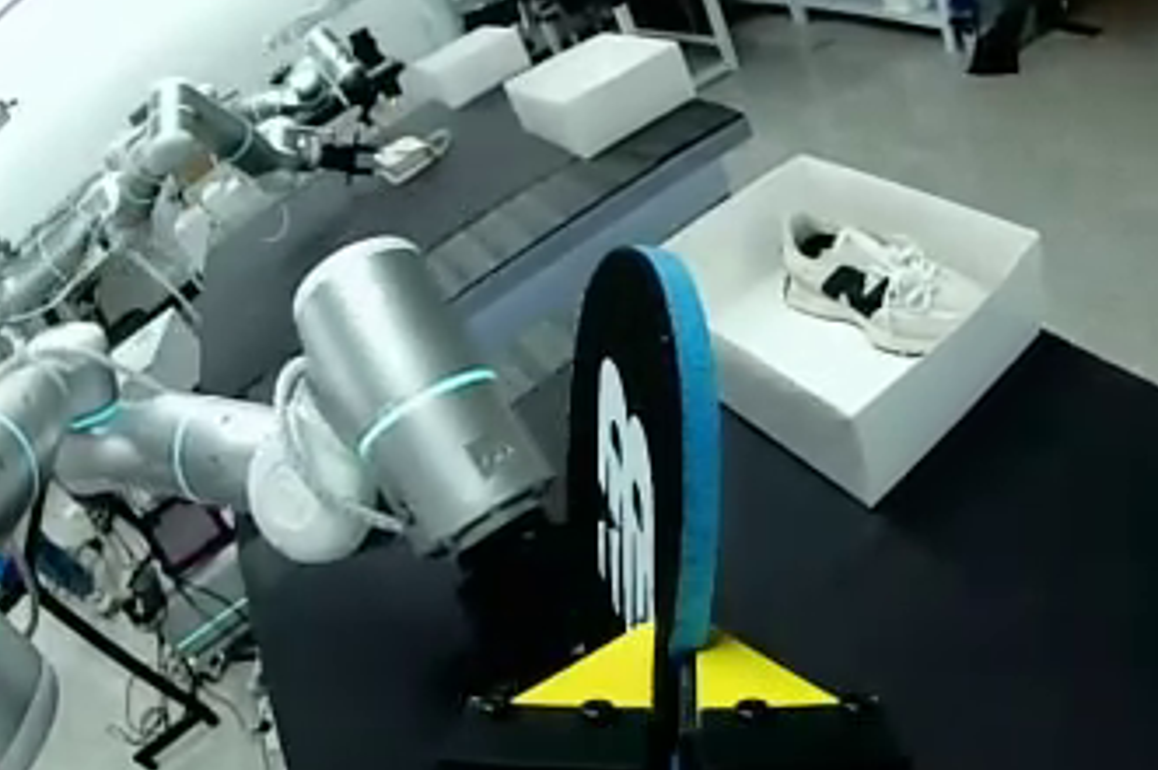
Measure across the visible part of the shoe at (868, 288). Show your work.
Real size ≈ 10.8 cm
Edges: (854, 320), (891, 238)
Size in the image = √((891 - 854)² + (320 - 238)²) = 90 px
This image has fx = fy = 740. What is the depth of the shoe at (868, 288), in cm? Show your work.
Depth = focal length · real size / size in the image = 740 · 10.8 / 90 = 88.8 cm
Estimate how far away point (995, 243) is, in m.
0.74
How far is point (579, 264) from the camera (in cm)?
139.5
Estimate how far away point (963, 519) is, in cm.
64.9
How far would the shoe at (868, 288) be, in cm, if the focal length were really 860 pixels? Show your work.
Depth = focal length · real size / size in the image = 860 · 10.8 / 90 = 103.2 cm
